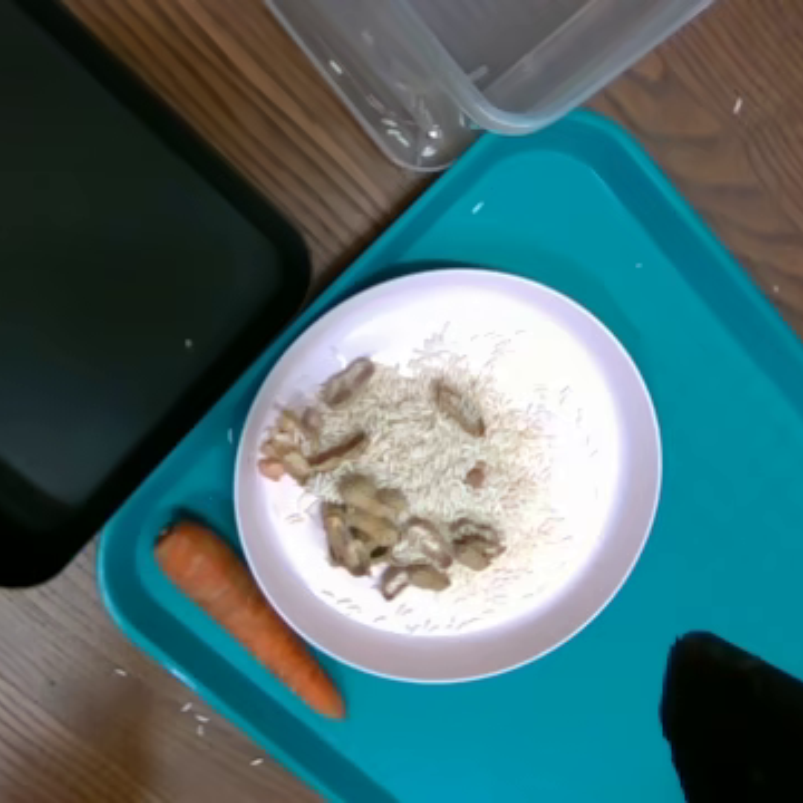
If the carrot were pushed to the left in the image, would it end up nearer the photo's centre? No
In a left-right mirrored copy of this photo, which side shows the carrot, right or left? Right
